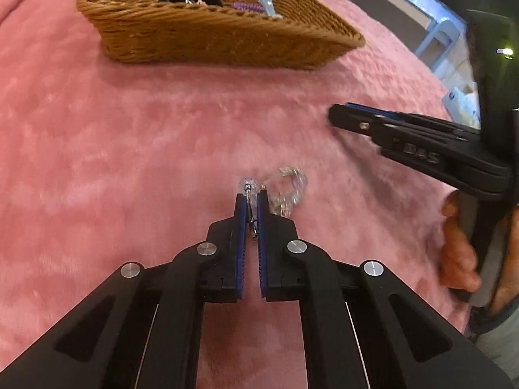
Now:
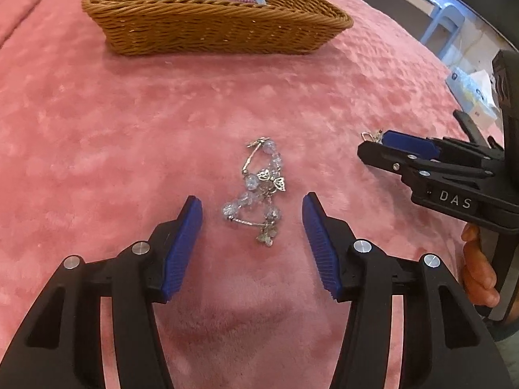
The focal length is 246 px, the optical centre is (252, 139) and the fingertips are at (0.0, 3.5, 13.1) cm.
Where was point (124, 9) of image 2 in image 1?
[126, 12]
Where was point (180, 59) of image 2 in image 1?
[182, 69]
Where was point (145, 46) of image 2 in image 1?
[145, 54]
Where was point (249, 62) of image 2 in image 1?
[256, 78]
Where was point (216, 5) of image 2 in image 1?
[229, 15]
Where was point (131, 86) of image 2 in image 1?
[129, 100]
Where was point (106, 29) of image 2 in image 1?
[104, 32]
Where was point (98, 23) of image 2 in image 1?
[95, 24]
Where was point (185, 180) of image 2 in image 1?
[191, 222]
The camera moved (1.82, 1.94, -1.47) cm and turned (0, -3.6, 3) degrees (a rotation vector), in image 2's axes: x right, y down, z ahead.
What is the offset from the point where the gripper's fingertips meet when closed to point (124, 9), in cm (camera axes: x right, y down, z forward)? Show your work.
In image 1: (126, 12)
Lens distortion: too large to triangulate
Estimated depth ≈ 14.3 cm
Right of the camera ≈ -9.4 cm
Down from the camera ≈ -9.5 cm
Offset = (right, down, depth) - fingertips = (-9.4, -9.5, 14.3) - (0.0, 3.5, 13.1) = (-9.4, -13.0, 1.2) cm
Between the fingers? no
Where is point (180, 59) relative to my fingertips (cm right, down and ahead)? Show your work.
In image 1: (182, 69)
Lens distortion: too large to triangulate
Estimated depth ≈ 21.4 cm
Right of the camera ≈ -6.7 cm
Down from the camera ≈ -7.5 cm
Offset = (right, down, depth) - fingertips = (-6.7, -7.5, 21.4) - (0.0, 3.5, 13.1) = (-6.7, -11.0, 8.3) cm
Between the fingers? no
